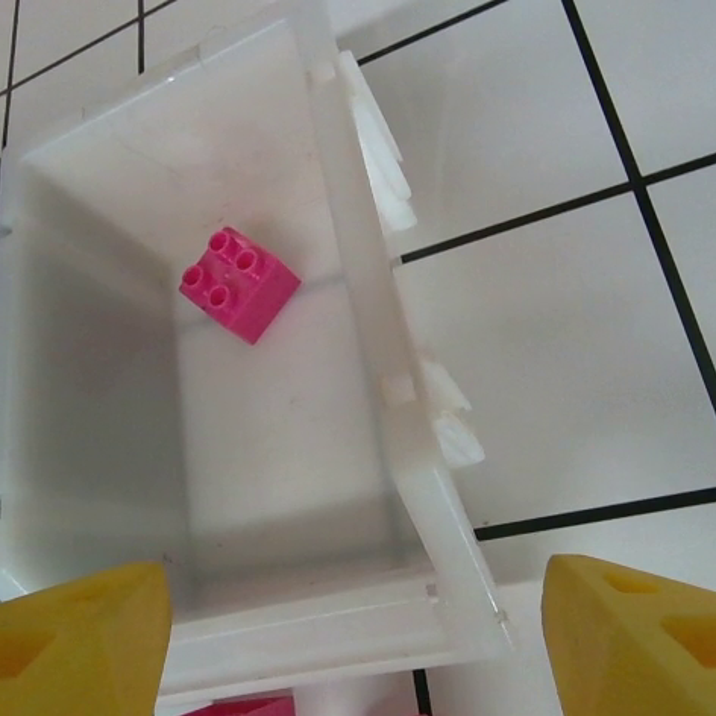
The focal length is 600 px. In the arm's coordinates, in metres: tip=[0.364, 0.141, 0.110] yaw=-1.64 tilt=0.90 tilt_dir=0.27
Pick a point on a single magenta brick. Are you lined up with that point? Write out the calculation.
Single magenta brick: at (238, 284)
Going straight down, the gripper lands at: (438, 594)
Error right in the image ≈ -0.074 m
Error up in the image ≈ 0.109 m
Image right, in the arm's axes = (cos(yaw), sin(yaw)) = (cos(-1.64), sin(-1.64)) = (-0.069, -0.998)
Image up, in the arm's axes = (-sin(yaw), cos(yaw)) = (0.998, -0.069)
Move = error right · image right + error up · image up = -0.074 · (-0.069, -0.998) + 0.109 · (0.998, -0.069) = (0.114, 0.066) m
Target = tip + move = (0.364, 0.141) + (0.114, 0.066) = (0.478, 0.207) m
Length of the move = √(0.114² + 0.066²) = 0.132 m
Lined up (within 0.02 m)? 0.132 ≥ 0.02, so no
